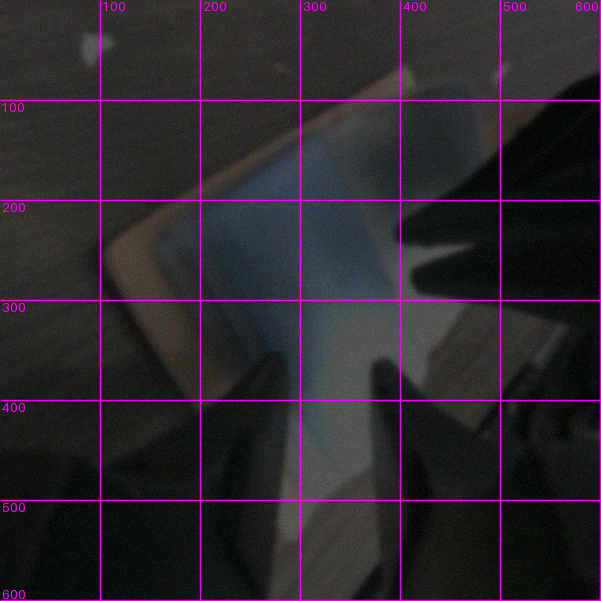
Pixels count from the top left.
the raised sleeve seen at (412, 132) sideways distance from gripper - Right by 3 centimetres.
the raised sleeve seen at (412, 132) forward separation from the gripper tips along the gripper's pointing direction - 11 centimetres.
